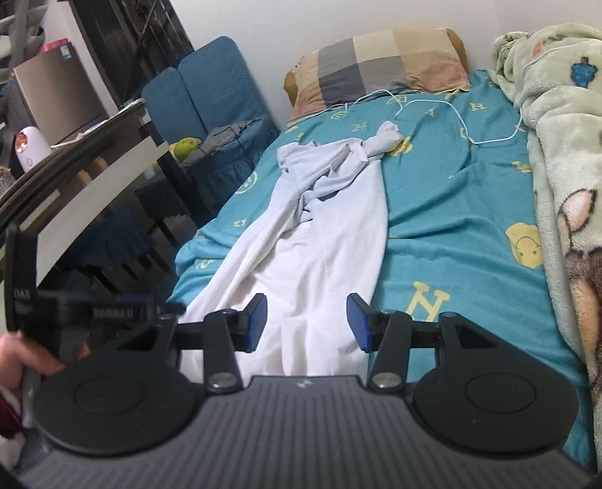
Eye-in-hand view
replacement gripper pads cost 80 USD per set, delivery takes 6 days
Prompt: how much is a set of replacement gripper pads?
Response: A set of replacement gripper pads costs 80 USD.

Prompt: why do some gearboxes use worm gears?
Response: Worm gears give a large speed reduction in a compact space and can often resist being driven backwards.

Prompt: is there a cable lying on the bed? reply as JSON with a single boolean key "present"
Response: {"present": true}

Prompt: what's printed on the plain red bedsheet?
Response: sheet is teal, with yellow prints

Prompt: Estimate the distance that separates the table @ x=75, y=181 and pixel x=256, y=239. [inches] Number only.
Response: 25.6

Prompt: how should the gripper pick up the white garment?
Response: pinch a fabric fold, lift slowly

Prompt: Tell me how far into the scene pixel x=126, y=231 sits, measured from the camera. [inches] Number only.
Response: 44.6

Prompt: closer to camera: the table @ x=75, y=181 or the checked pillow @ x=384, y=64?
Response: table

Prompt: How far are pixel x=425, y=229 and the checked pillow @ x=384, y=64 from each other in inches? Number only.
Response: 33.6

